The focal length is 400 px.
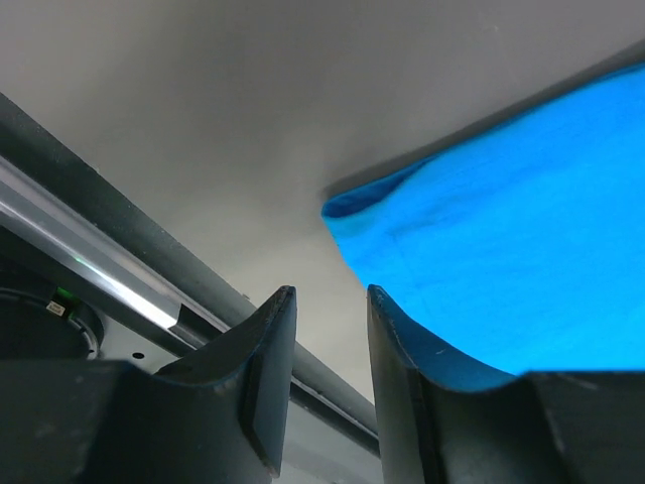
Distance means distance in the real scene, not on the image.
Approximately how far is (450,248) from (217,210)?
106mm

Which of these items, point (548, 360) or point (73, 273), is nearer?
point (73, 273)

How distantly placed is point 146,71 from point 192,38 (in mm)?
18

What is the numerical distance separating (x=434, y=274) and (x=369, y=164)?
74 millimetres

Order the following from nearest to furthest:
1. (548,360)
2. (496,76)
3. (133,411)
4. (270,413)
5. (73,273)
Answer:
(133,411)
(270,413)
(496,76)
(73,273)
(548,360)

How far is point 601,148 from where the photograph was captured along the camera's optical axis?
0.15 metres

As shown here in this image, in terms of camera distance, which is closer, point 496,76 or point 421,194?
point 496,76

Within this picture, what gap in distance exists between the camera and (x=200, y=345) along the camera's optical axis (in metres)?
0.22

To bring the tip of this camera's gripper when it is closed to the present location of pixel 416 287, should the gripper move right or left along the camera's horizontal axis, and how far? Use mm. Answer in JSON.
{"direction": "right", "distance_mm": 45}

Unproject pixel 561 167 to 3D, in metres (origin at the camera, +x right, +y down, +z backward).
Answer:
(0.094, -0.030, -0.156)

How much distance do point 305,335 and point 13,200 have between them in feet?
0.49

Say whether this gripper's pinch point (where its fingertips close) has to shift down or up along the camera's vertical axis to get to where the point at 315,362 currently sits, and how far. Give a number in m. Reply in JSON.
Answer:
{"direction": "down", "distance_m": 0.061}

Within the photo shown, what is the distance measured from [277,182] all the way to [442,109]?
0.07 metres

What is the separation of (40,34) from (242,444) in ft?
0.41

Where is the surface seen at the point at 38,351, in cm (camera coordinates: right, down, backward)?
(-11.4, 4.3, -15.4)

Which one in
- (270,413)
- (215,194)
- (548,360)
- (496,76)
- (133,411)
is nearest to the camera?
(133,411)

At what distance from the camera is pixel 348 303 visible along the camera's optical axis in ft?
0.68

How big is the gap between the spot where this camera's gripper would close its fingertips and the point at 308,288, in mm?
49

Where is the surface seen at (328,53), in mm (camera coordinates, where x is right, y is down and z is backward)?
(0, -59, -122)

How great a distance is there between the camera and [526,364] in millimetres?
264

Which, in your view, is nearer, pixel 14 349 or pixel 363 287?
pixel 14 349

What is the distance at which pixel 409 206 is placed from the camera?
0.16 m

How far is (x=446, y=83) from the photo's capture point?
0.13m

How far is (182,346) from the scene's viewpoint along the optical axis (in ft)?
0.72

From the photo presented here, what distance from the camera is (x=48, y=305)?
6.54 inches

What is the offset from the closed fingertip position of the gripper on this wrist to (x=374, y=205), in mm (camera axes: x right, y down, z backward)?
(18, -34, -12)

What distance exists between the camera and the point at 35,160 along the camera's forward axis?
15.7 cm
